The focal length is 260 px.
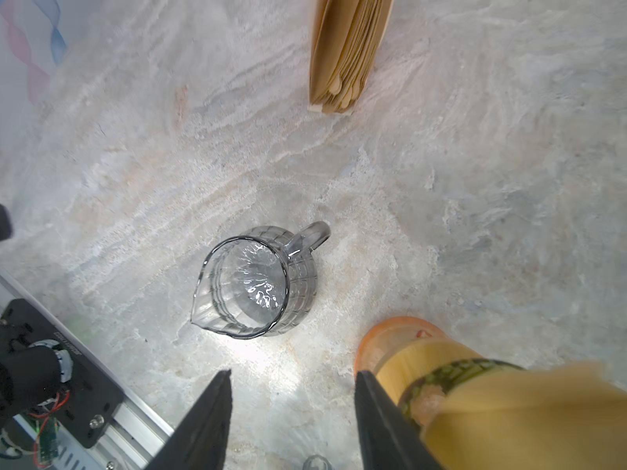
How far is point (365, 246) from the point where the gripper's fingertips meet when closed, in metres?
0.218

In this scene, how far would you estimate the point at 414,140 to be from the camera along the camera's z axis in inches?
12.00

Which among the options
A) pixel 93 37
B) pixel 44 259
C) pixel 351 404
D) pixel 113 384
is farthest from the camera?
pixel 93 37

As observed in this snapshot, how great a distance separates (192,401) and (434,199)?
1.143 feet

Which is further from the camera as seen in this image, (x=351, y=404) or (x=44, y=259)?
(x=44, y=259)

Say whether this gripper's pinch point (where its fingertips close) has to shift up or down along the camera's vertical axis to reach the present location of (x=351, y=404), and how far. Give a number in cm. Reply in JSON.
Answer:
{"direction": "down", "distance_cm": 11.9}

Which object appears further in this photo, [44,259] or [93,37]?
[93,37]

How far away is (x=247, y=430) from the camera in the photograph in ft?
0.950

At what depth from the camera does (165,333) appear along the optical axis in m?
0.307

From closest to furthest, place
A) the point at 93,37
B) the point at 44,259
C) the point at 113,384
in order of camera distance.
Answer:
the point at 113,384, the point at 44,259, the point at 93,37

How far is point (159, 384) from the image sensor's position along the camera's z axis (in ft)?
0.990

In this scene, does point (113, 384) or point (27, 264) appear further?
point (27, 264)

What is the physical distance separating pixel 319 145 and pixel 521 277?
249 millimetres

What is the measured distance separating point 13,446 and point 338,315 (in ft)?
1.436

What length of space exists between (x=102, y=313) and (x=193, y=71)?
0.316 meters

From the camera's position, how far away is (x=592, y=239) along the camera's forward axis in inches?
11.13

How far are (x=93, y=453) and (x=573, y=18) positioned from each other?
2.334 feet

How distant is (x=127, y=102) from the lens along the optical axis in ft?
1.114

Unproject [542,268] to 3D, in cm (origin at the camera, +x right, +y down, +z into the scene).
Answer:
(22.9, 3.2, 28.3)

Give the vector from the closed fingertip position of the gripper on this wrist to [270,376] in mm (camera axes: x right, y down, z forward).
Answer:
(-41, 99, 199)

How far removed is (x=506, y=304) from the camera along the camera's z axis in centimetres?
28.3

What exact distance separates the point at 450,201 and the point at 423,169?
0.044m

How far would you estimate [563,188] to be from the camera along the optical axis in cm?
28.9

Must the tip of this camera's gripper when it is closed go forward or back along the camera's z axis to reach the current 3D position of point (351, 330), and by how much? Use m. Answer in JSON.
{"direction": "forward", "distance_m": 0.197}

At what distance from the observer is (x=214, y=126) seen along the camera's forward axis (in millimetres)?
326

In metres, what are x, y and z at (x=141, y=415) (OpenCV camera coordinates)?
(-0.207, 0.203, 0.301)

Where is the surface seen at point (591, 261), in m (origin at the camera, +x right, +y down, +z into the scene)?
(0.271, 0.024, 0.281)
